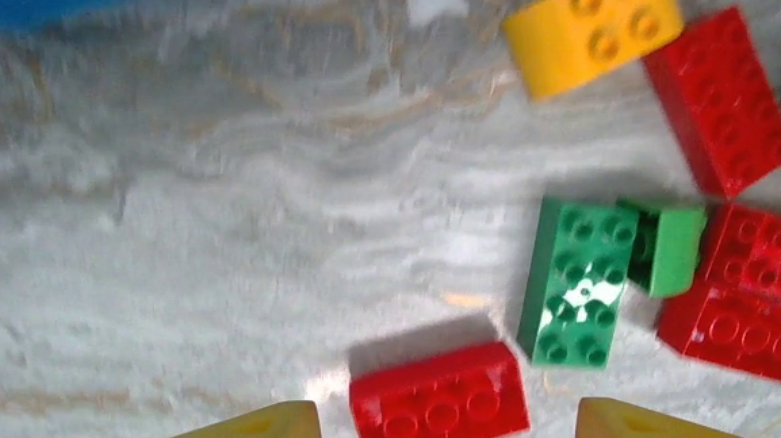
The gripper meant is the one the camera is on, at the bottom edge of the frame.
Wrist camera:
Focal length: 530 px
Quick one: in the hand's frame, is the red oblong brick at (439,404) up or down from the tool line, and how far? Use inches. 2.9 down
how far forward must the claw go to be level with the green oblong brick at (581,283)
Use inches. 4.0
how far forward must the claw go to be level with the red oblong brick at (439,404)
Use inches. 3.2
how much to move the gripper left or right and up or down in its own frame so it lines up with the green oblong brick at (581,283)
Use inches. 2.0 to the right / 1.3 down
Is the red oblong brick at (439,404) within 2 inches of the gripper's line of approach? nope
